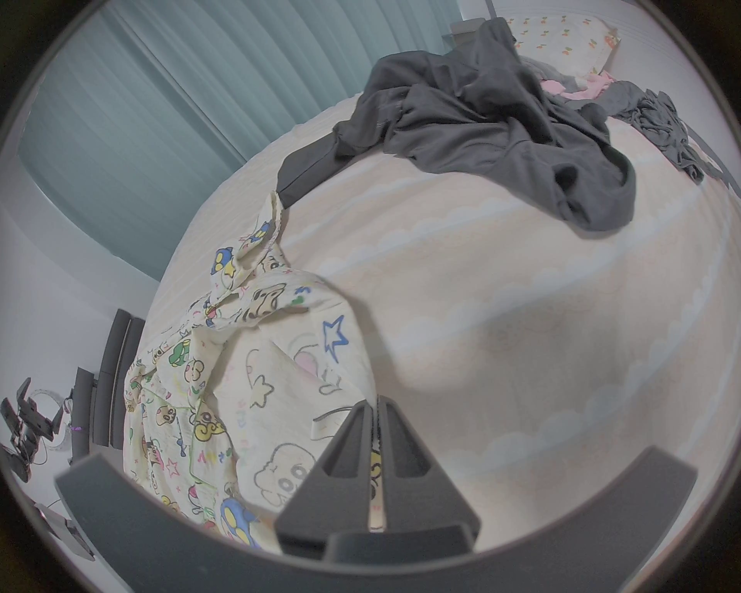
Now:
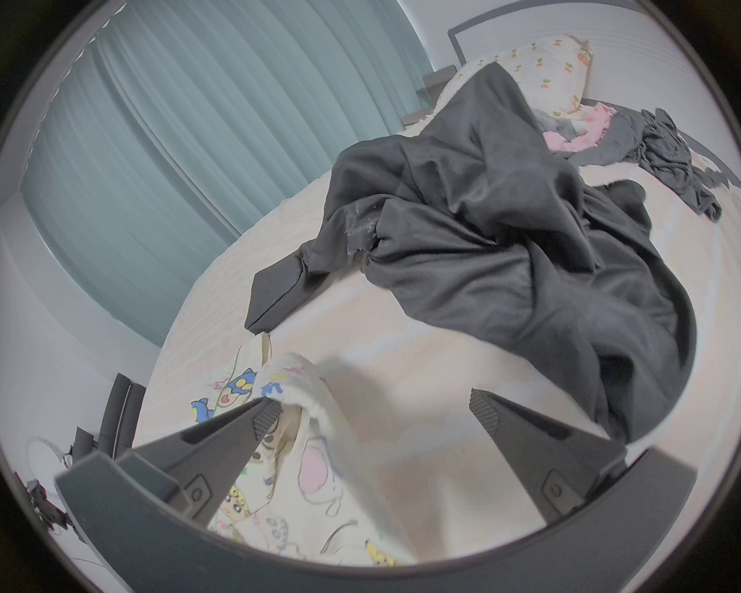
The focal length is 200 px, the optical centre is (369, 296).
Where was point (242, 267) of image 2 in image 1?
[259, 176]
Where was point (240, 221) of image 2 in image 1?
[247, 148]
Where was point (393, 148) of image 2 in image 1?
[420, 57]
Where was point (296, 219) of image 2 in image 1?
[314, 135]
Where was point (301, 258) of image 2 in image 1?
[337, 132]
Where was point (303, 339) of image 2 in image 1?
[329, 195]
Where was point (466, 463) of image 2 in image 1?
[465, 238]
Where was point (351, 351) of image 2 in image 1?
[373, 191]
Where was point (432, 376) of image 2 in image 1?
[437, 194]
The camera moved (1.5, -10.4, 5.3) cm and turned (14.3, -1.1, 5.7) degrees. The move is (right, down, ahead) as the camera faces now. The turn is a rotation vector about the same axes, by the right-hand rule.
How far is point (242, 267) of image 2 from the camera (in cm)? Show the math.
Match in image 1: (259, 176)
Lens distortion: too large to triangulate
Estimated depth ≈ 51.3 cm
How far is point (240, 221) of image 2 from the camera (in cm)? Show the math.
Match in image 1: (247, 148)
Lens distortion: too large to triangulate
Estimated depth ≈ 111.6 cm
